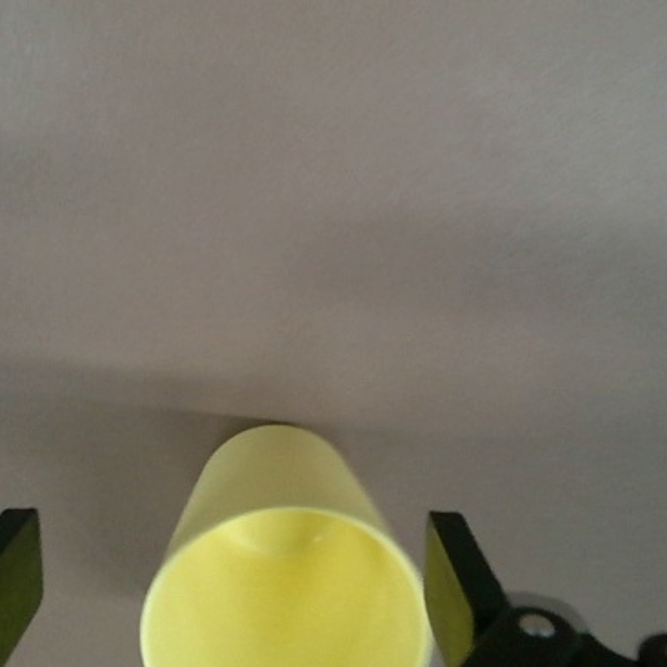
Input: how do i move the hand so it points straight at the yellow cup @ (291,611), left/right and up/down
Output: 15 millimetres right and 51 millimetres down.
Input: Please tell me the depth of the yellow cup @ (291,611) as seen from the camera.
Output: About 235 millimetres.
